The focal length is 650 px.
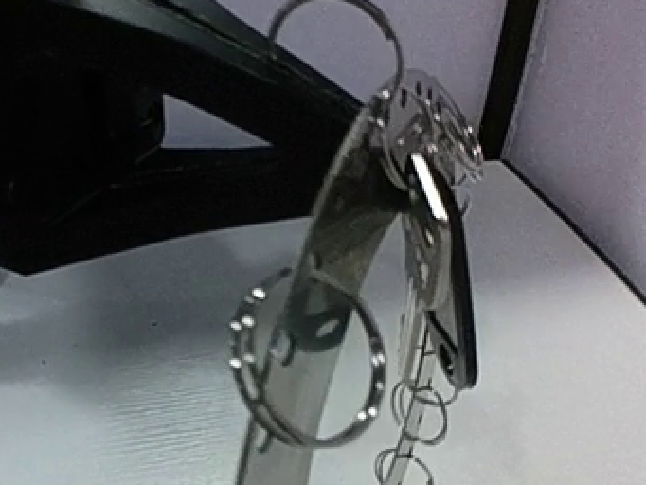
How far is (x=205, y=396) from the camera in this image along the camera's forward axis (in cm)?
47.4

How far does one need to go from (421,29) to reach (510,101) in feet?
0.593

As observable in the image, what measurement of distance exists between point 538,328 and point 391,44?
381 millimetres

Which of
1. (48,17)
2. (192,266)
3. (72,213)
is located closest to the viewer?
(48,17)

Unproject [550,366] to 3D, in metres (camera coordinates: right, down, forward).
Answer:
(0.206, 0.105, 0.551)

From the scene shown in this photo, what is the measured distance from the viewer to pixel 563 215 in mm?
813

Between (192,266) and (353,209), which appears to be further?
(192,266)

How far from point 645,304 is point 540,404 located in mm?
258

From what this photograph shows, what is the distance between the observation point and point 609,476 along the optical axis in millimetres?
460

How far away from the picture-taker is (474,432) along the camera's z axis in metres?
0.480

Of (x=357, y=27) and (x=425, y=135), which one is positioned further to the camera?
(x=357, y=27)

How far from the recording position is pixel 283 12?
2.185ft

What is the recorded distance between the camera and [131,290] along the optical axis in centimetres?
55.8

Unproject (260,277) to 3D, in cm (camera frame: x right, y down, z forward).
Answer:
(-5.8, 3.2, 59.7)

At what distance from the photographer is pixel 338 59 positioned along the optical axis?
2.473 feet

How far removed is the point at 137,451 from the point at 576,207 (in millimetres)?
615

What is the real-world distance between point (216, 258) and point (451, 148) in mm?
498

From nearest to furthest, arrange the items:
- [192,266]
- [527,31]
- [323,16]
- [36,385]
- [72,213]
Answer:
[72,213] → [36,385] → [192,266] → [323,16] → [527,31]

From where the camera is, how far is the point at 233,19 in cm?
11.7

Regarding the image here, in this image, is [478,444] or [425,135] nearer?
[425,135]

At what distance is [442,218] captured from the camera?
10.4 cm

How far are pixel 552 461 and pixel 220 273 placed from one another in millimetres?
334

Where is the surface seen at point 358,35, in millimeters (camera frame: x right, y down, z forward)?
(48, -245, 746)
